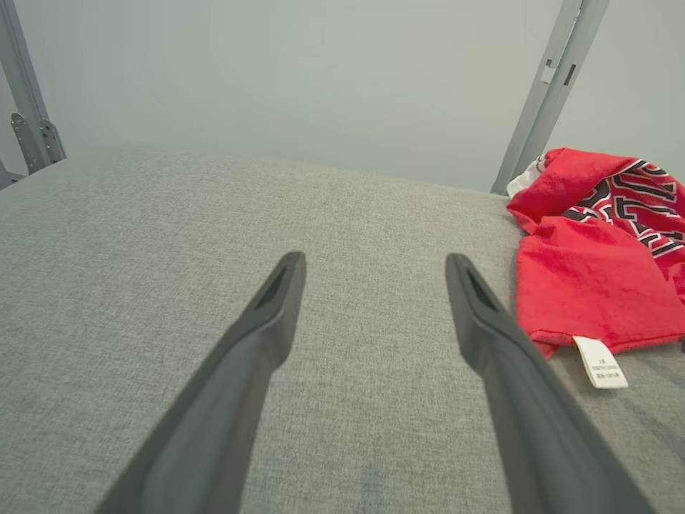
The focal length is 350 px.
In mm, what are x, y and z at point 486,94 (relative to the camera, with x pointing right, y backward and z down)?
(262, -612, -297)

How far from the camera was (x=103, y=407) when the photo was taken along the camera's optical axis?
0.571 feet

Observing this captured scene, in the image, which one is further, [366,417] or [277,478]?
[366,417]

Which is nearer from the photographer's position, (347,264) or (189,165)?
(347,264)

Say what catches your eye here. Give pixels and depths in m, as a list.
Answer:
- garment (589, 285): 0.246 m

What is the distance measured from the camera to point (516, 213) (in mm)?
346

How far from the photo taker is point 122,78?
26.38 inches

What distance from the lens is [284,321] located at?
8.6cm

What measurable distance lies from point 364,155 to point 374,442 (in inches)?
24.22

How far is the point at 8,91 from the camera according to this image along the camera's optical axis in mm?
688

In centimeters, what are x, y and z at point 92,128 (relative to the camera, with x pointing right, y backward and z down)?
(-53.1, -73.9, -27.4)

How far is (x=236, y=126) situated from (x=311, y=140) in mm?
153

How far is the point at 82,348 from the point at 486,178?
0.71 m

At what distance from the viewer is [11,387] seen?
17.7cm

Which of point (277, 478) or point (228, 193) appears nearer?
point (277, 478)

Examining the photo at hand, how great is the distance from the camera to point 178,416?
0.200 feet

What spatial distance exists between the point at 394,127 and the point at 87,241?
553mm

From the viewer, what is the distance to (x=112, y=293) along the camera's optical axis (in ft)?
0.74
